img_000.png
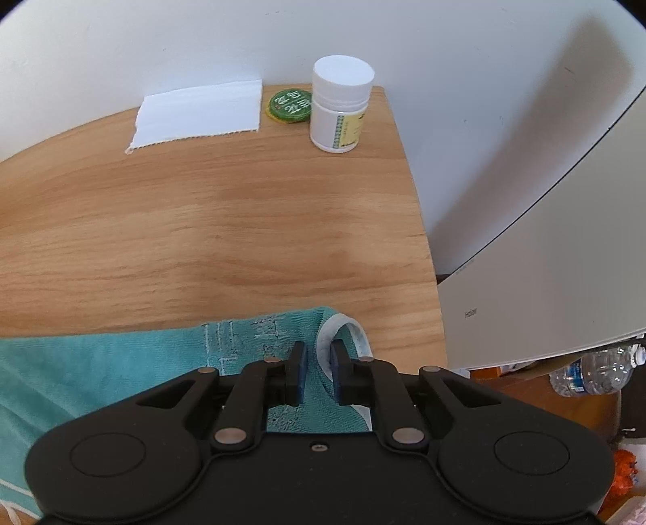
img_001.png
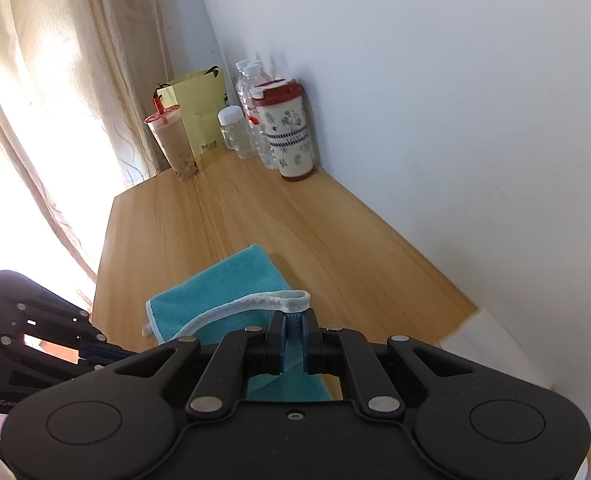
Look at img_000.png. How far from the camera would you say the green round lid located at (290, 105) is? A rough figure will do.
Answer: Maybe 22 cm.
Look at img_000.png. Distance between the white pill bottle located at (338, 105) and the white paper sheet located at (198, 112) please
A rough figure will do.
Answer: 13 cm
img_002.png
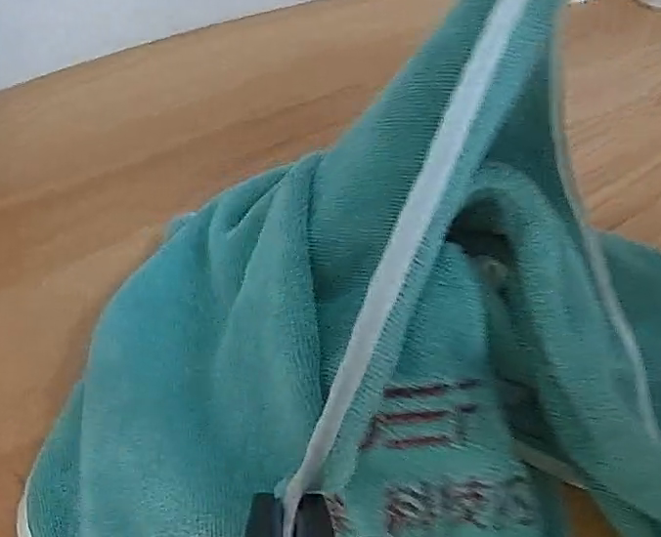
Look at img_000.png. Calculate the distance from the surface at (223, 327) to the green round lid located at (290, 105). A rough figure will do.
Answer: Approximately 18 cm.
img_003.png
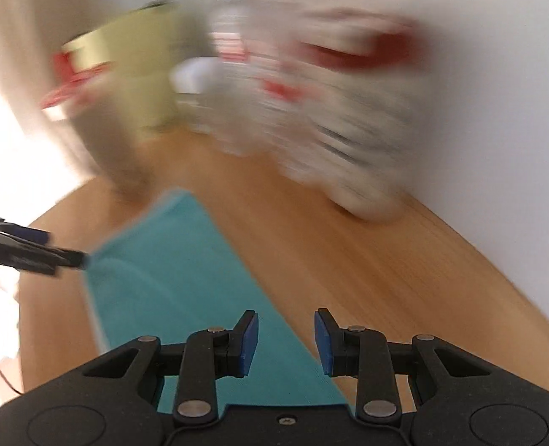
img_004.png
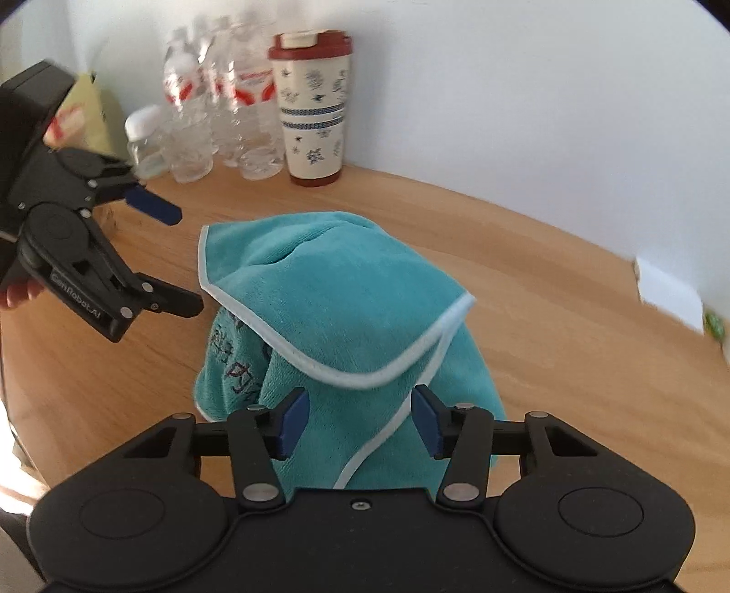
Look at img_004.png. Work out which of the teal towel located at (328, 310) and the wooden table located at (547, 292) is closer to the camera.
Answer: That's the teal towel.
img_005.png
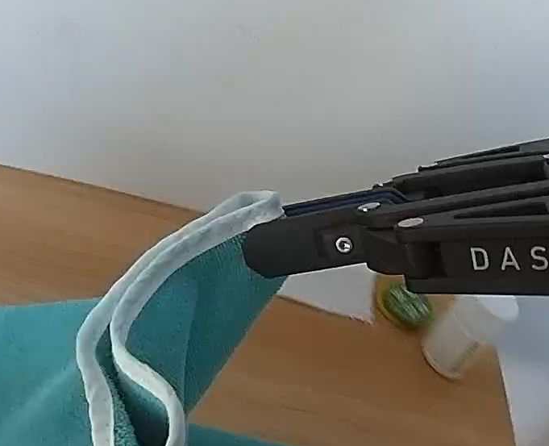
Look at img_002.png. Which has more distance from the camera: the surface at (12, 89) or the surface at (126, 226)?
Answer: Looks like the surface at (12, 89).
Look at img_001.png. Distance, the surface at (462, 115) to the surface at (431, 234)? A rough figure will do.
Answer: My estimate is 15 cm.
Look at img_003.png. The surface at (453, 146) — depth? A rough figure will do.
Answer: Its depth is about 22 cm.
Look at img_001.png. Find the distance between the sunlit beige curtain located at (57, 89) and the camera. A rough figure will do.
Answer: 82 cm.
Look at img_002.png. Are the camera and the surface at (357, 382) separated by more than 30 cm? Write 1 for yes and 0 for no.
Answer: 0
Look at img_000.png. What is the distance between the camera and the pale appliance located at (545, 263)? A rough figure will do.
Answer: Maybe 26 cm.
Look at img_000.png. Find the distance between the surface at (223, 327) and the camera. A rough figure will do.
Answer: It's about 16 cm away.
